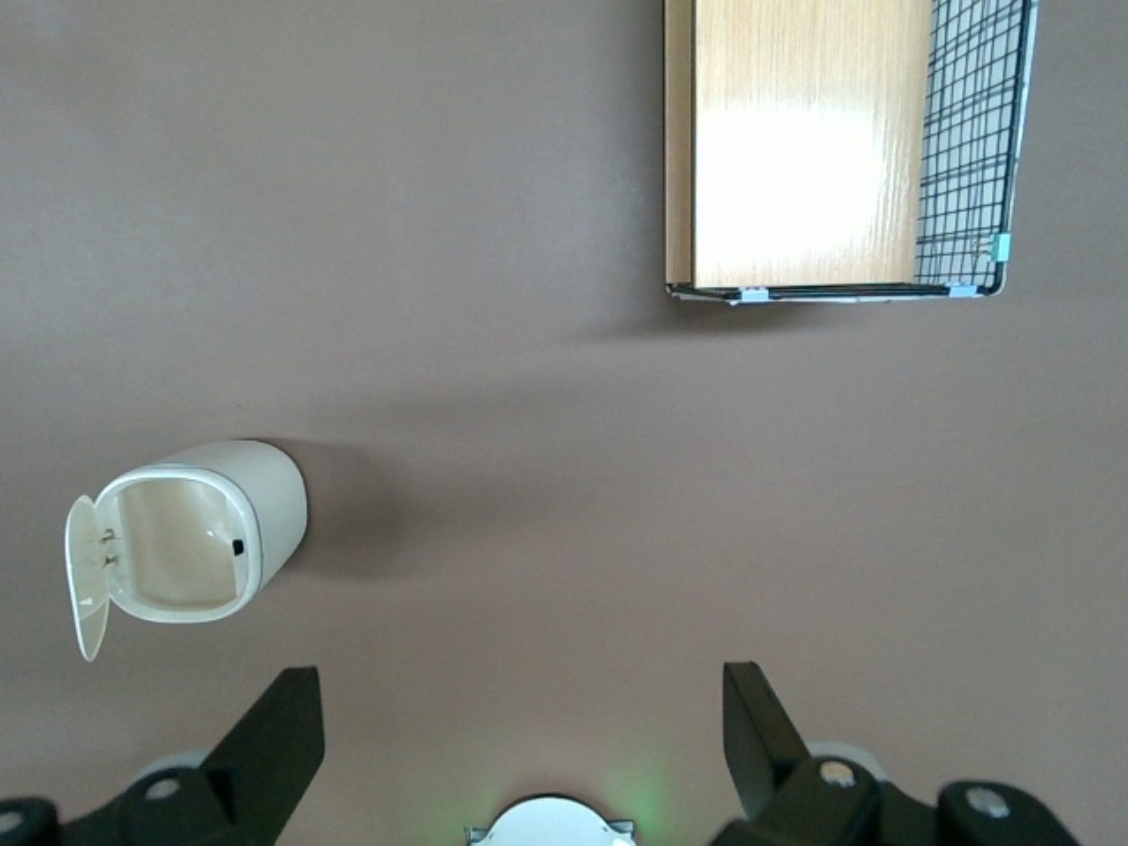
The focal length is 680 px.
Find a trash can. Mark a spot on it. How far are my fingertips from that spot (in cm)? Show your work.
Where the fingertips would meet: pixel (529, 657), depth: about 15.5 cm
Trash can: pixel (185, 536), depth: about 60.8 cm
Forward = object depth - fingertip depth = 60.8 - 15.5 = 45.3 cm
Right of the fingertips: about -33.8 cm
Down from the fingertips: about 4.8 cm
Distance = sqrt(forward^2 + right^2 + down^2) = sqrt(45.3^2 + (-33.8)^2 + 4.8^2) = 56.7 cm
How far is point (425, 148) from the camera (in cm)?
60.9
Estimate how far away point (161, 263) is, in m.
0.629
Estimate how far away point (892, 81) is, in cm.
45.3
